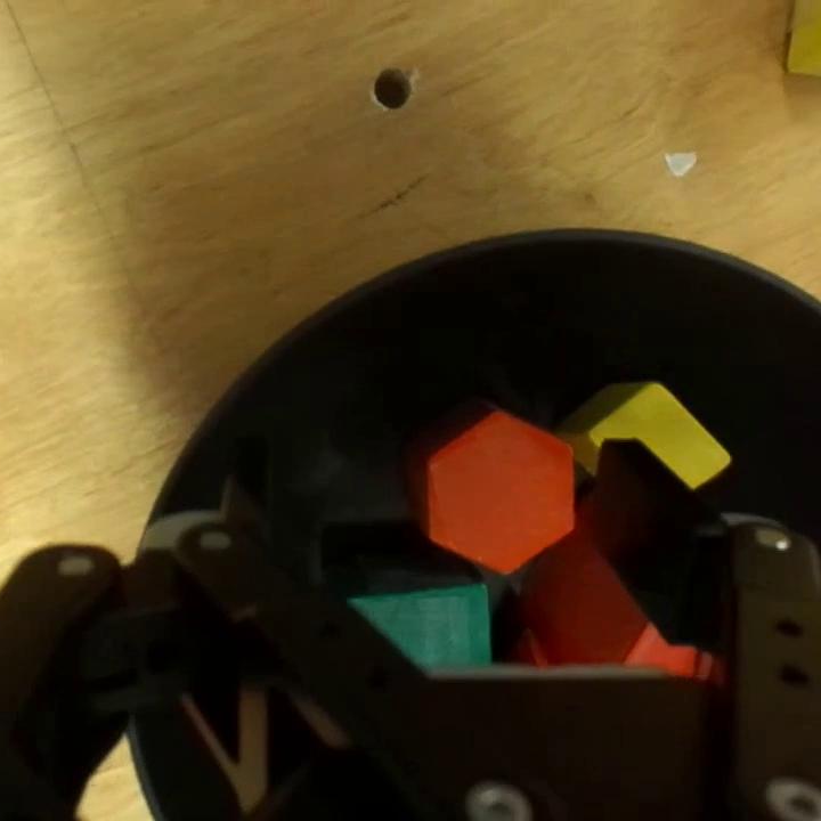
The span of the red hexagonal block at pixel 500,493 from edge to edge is 39 millimeters.
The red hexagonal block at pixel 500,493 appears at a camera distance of 193 millimeters.
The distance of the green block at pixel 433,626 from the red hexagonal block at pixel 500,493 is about 36 millimeters.
